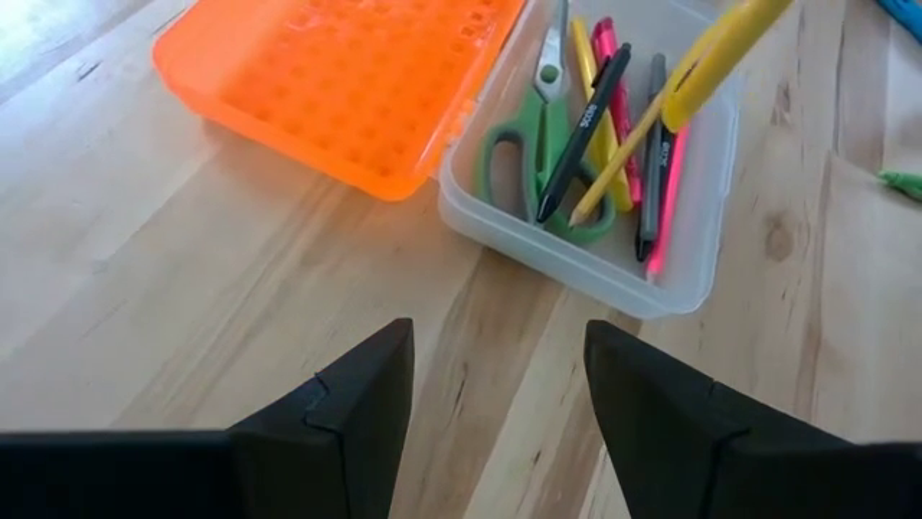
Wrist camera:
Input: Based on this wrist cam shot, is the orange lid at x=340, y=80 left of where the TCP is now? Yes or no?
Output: Yes.
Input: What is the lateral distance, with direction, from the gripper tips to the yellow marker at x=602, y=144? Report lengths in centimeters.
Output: Right: 7 centimeters.
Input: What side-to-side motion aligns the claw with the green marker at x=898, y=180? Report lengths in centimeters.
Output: Right: 29 centimeters.
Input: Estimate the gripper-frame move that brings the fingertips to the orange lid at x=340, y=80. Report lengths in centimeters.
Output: Left: 8 centimeters, up: 6 centimeters, forward: 17 centimeters.
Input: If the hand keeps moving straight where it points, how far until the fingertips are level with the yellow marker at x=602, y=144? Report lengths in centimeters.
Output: Around 17 centimeters.
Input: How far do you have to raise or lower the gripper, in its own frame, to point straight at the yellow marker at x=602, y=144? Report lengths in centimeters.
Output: Up: 3 centimeters.
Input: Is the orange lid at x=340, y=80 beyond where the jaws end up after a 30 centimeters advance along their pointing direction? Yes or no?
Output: No.
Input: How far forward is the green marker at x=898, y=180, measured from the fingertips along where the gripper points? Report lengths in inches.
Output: Around 9 inches.
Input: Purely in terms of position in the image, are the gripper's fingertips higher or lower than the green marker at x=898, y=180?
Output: Lower.
